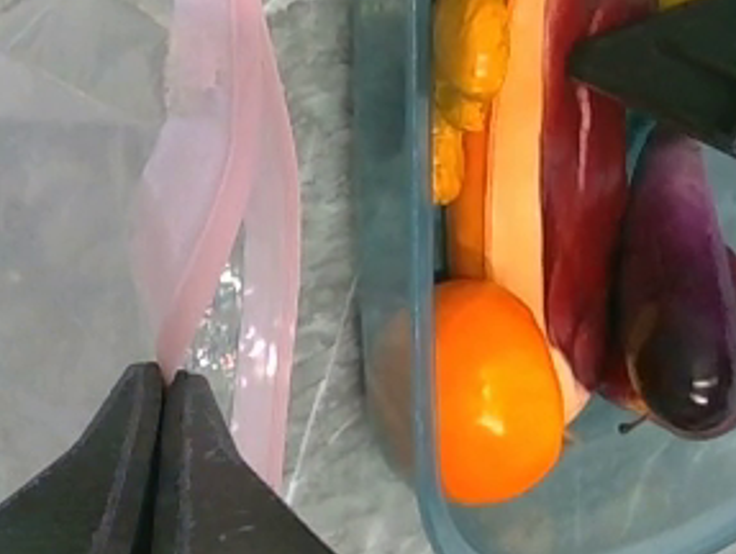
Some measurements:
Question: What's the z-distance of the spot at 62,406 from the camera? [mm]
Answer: 347 millimeters.

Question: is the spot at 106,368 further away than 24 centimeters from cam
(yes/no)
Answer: Yes.

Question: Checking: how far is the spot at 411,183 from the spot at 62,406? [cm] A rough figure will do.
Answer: 14 centimeters.

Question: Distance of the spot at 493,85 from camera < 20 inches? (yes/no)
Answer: Yes.

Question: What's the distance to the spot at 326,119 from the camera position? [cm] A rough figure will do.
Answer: 39 centimeters.

